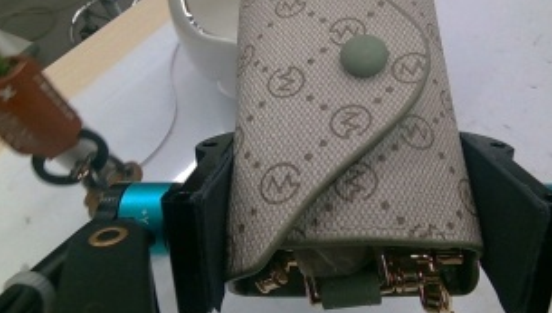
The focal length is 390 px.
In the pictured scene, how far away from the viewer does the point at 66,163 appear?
162mm

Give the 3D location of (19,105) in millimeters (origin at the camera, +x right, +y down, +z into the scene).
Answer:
(-80, -16, 131)

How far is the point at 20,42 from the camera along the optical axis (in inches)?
51.59

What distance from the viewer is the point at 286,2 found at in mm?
88

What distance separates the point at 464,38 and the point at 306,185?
0.272 meters

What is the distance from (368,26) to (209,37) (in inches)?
5.03

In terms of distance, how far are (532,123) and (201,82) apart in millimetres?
224

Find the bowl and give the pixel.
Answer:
[203,22]

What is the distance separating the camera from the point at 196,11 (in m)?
0.226

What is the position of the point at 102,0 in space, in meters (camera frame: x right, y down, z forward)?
(-0.477, -0.431, 1.135)

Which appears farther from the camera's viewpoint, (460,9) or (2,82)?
(460,9)

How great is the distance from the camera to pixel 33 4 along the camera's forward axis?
4.988ft

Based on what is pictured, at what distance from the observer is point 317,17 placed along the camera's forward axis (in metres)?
0.083

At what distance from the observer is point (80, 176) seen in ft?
0.553

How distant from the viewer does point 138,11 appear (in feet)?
1.271

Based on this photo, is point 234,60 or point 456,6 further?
point 456,6

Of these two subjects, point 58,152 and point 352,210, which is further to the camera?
point 58,152

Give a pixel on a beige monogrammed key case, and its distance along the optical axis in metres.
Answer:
(348, 122), 0.071 metres

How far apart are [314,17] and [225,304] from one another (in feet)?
0.561

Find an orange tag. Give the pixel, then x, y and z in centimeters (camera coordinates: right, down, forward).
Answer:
[17,104], at (-8.0, -1.6, 13.0)
